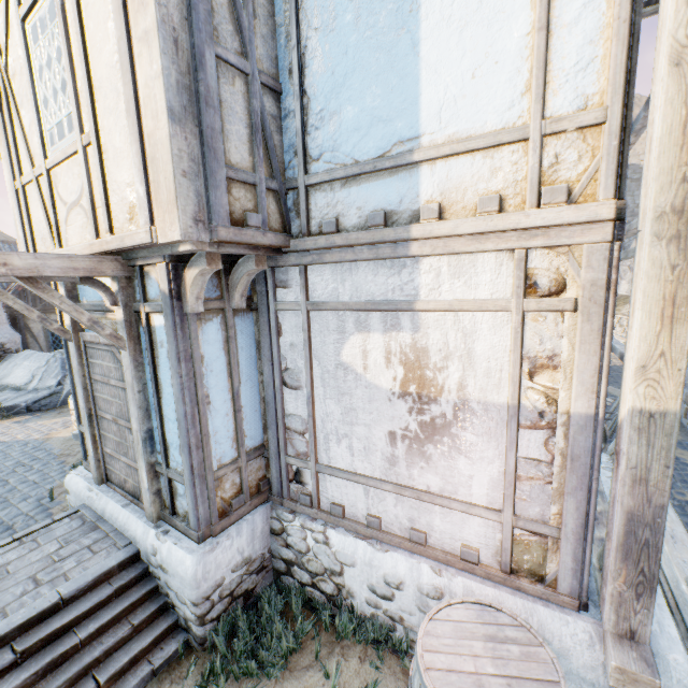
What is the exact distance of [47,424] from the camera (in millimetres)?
9859

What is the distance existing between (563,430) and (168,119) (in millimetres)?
3723

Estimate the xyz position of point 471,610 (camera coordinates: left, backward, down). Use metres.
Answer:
(-0.99, -2.66, 2.06)

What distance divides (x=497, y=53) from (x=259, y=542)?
5080mm

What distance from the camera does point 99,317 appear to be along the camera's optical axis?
3904 millimetres

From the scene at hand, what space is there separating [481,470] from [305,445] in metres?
1.87

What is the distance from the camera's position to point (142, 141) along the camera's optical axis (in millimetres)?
2697

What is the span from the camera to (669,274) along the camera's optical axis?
2035mm

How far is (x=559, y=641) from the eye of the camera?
269cm

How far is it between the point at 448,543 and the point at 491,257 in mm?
2617

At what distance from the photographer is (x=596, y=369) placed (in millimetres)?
2420

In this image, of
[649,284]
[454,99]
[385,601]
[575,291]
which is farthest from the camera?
[385,601]

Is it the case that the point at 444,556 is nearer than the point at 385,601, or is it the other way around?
the point at 444,556

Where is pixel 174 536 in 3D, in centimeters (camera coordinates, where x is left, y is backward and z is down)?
(183, -371, 208)

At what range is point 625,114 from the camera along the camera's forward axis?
217cm

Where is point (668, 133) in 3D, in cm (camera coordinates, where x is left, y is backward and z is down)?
(-183, -194, -119)

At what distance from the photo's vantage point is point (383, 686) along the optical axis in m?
3.13

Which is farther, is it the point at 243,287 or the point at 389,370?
the point at 243,287

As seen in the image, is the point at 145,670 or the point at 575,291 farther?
the point at 145,670

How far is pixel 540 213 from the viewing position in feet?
7.93

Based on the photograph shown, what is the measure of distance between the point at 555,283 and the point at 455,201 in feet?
3.19

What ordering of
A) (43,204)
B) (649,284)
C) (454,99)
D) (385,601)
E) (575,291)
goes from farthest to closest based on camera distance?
(43,204) → (385,601) → (454,99) → (575,291) → (649,284)

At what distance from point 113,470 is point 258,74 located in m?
4.93
